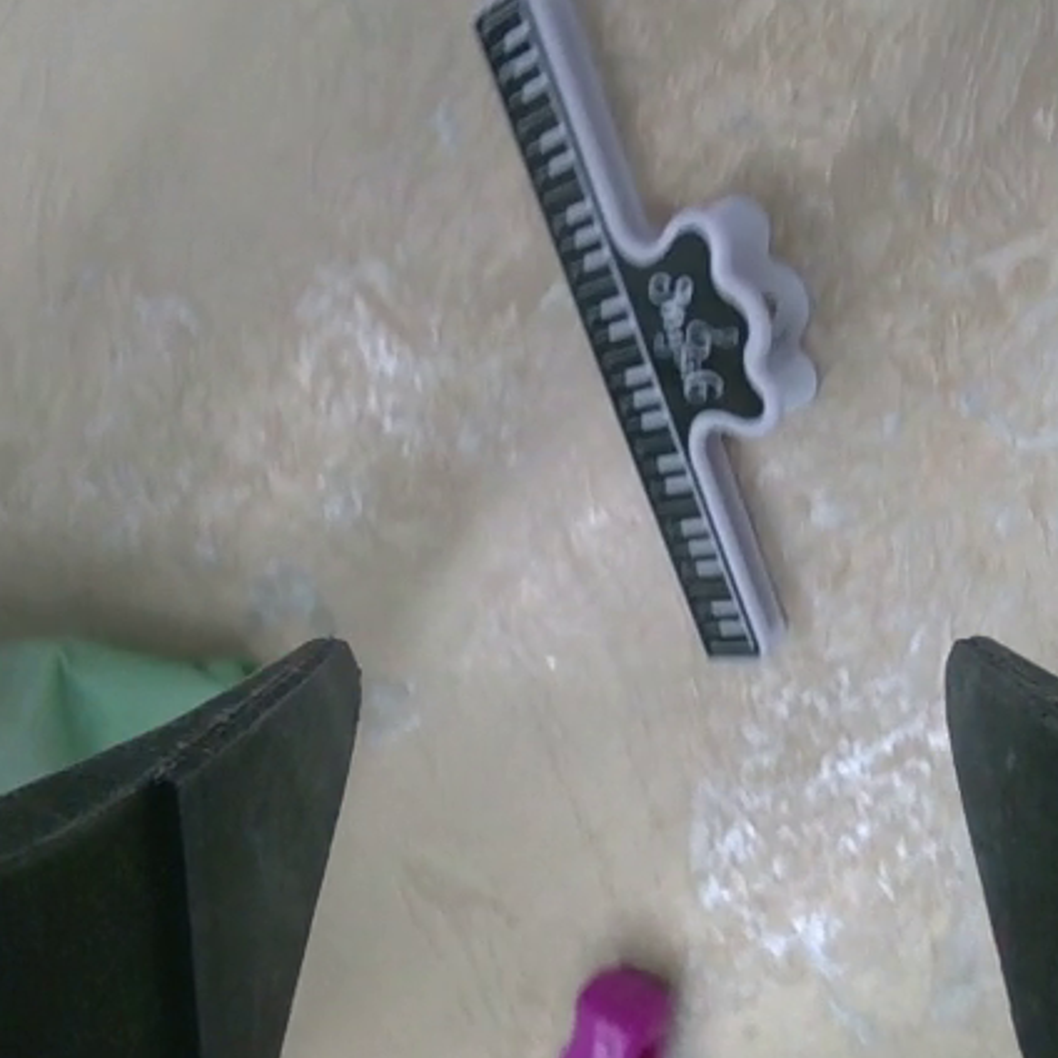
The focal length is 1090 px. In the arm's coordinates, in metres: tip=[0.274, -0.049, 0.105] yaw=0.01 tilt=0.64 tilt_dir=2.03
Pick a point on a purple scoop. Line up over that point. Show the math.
Purple scoop: at (622, 1006)
Where the gripper would land: (792, 479)
Offset right in the image ≈ -0.037 m
Offset up in the image ≈ -0.144 m
Image right, in the arm's axes = (cos(yaw), sin(yaw)) = (cos(0.01), sin(0.01)) = (1.000, 0.010)
Image up, in the arm's axes = (-sin(yaw), cos(yaw)) = (-0.010, 1.000)
Move = offset right * image right + offset up * image up = -0.037 * (1.000, 0.010) + (-0.144) * (-0.010, 1.000) = (-0.036, -0.144) m
Goal = tip + move = (0.274, -0.049) + (-0.036, -0.144) = (0.238, -0.193) m
Distance to move = sqrt((-0.036)^2 + (-0.144)^2) = 0.148 m
Lined up already (within 0.02 m)? 0.148 >= 0.02, so no
